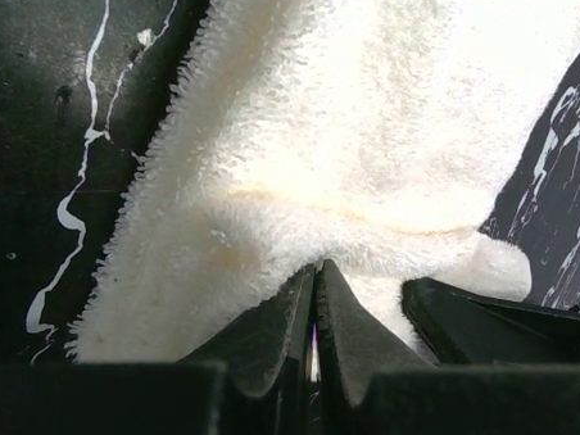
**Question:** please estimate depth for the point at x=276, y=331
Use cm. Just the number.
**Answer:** 9

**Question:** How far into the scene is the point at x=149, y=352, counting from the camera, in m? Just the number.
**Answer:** 0.13

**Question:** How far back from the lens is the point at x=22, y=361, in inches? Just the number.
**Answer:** 5

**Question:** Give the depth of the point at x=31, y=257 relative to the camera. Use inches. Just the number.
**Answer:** 4

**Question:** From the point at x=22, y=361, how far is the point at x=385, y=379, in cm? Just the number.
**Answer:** 10

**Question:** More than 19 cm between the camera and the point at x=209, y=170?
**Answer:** No

